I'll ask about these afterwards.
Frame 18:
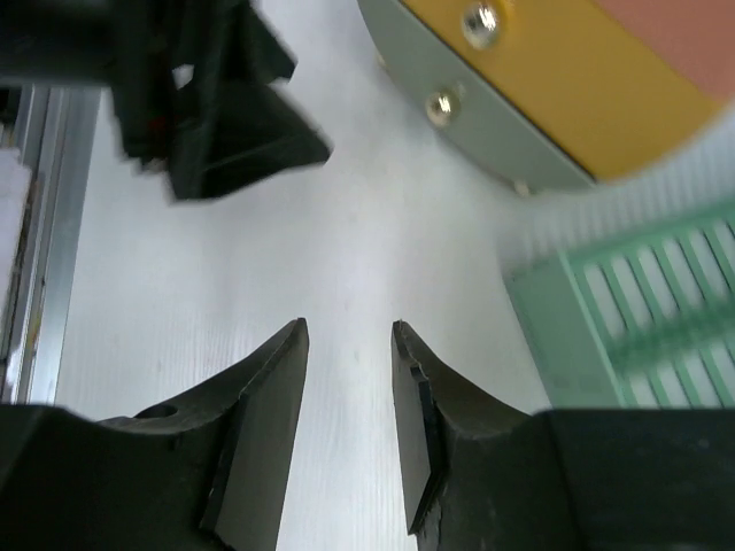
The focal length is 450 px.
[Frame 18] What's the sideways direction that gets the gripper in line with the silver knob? Right
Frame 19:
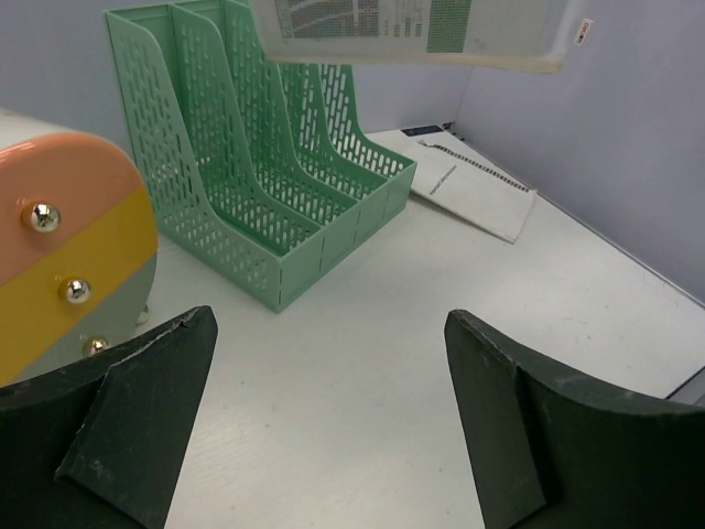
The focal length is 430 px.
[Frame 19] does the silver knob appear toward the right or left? Left
